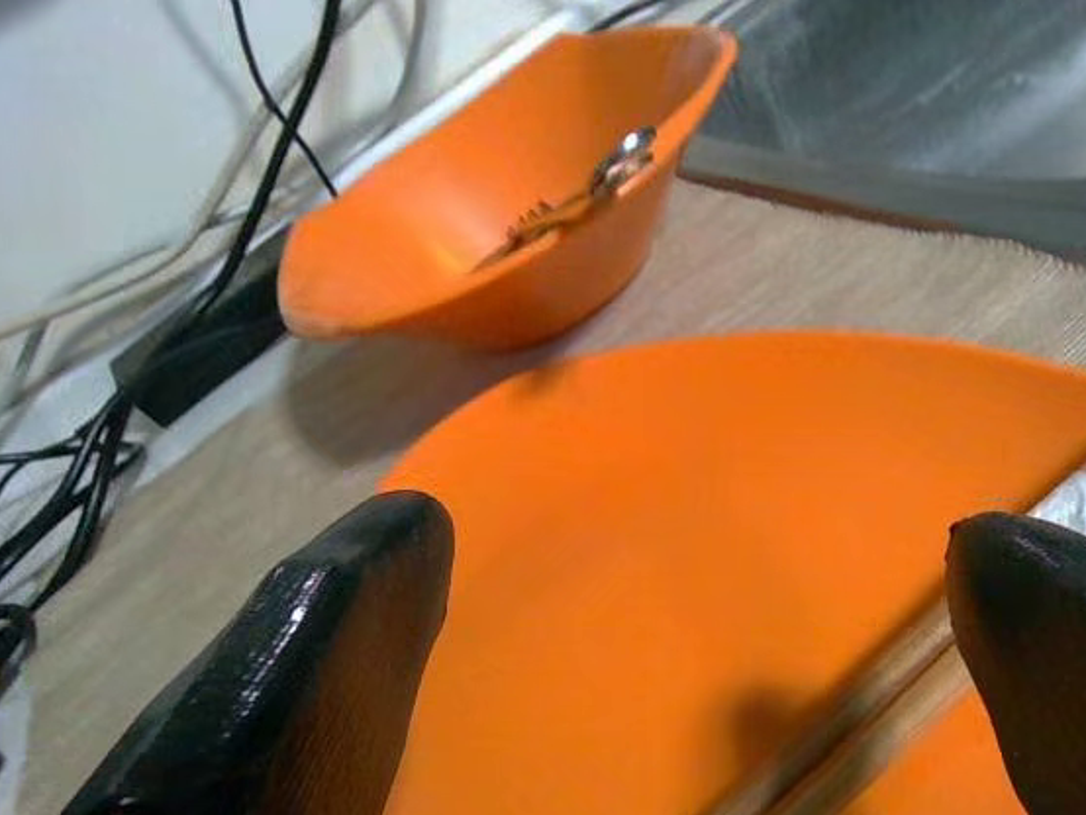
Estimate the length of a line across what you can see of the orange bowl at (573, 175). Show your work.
Real size ≈ 13.9 cm
Opposite edges: (349, 334), (730, 65)
Size in pixels = √((730 − 349)² + (334 − 65)²) = 466 px
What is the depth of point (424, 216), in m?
0.351
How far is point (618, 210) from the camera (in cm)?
23.5
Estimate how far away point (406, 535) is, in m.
0.089
